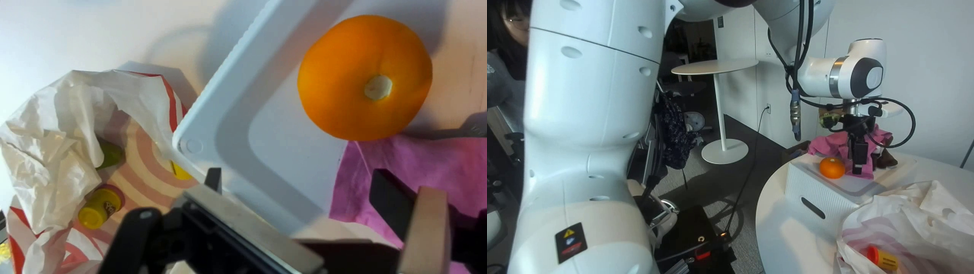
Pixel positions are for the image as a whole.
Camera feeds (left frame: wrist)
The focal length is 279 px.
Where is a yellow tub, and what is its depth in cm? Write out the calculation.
Location: (101, 207)
Edges: (90, 196), (109, 217)
Size in the image = √((109 − 90)² + (217 − 196)²) = 28 px
Real size ≈ 4.2 cm
Depth = focal length × real size ÷ size in the image = 279 × 4.2 ÷ 28 = 41.9 cm
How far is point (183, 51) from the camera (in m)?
0.343
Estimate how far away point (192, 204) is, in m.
0.111
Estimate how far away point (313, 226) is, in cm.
24.8
